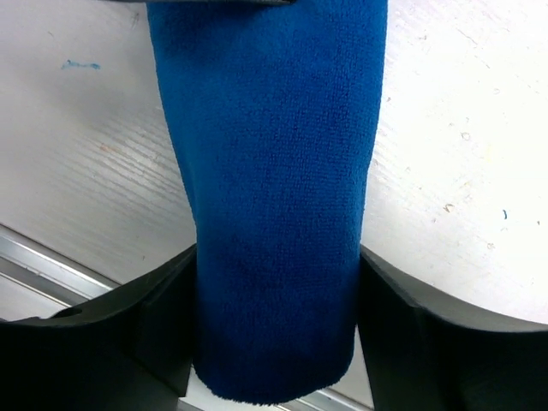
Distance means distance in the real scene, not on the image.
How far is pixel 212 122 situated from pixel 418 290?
78 millimetres

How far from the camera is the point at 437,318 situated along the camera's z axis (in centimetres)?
6.7

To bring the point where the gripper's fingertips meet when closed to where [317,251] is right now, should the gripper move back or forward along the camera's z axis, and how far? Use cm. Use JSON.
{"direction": "back", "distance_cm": 4.2}

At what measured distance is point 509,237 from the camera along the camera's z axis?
0.571 feet

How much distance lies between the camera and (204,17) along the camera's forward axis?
10.4cm

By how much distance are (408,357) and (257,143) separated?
0.072 metres

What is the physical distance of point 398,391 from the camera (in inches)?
3.45

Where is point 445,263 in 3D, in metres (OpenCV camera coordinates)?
(0.086, 0.027, 0.174)

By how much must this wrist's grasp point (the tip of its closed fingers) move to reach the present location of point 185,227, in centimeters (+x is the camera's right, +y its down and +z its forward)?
(-4.4, -1.0, 1.2)

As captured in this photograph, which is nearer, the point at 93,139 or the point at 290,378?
the point at 290,378

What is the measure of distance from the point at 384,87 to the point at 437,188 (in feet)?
0.184

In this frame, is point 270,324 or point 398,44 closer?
point 270,324

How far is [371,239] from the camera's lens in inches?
6.66

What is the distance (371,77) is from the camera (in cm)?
11.3

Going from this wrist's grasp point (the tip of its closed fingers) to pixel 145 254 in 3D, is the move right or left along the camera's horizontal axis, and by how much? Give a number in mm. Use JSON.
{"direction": "left", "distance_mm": 64}

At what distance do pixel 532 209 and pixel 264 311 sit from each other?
15.4 centimetres

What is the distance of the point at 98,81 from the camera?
14.7cm

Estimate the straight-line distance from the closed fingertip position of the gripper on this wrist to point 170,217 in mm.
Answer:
54

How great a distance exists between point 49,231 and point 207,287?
0.329ft

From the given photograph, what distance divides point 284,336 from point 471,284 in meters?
0.124

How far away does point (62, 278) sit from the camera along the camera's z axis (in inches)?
6.33

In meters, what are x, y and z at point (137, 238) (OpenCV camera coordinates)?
(-0.069, 0.013, 0.161)

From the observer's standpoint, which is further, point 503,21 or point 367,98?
point 503,21

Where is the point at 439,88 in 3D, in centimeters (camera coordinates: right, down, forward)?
(7.5, -5.8, 15.8)

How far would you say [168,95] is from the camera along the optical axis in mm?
115
